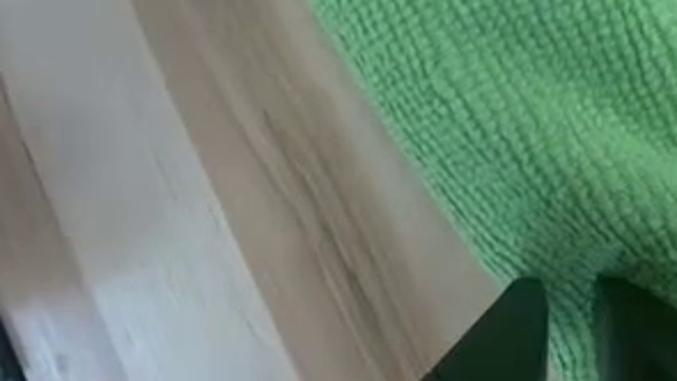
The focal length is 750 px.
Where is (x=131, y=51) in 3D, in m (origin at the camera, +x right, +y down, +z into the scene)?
(-0.037, -0.026, 0.148)

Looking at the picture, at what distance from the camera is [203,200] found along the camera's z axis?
0.469 feet

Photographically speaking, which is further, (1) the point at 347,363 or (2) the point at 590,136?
(1) the point at 347,363

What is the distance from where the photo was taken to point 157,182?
0.481 ft

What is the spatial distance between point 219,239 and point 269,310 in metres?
0.016

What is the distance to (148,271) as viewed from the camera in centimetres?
14.8

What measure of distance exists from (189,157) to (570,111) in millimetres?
71

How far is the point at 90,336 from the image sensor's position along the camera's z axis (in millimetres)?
154

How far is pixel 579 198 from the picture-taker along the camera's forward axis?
103 mm

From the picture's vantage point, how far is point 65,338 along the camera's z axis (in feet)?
0.515

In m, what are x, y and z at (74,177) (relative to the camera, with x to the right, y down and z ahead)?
(-0.048, -0.003, 0.155)

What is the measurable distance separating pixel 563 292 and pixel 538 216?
1.2 cm

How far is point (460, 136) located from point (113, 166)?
2.77 inches

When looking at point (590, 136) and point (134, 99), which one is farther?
point (134, 99)

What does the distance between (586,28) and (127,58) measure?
0.086m

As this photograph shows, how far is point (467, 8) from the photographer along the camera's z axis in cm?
11.2

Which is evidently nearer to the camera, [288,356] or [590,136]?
[590,136]

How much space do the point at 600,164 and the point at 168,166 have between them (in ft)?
0.263

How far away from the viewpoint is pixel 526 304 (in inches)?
3.57

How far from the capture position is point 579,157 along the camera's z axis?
10.3 centimetres

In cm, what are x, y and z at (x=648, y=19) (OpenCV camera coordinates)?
(4.5, -2.5, 10.2)
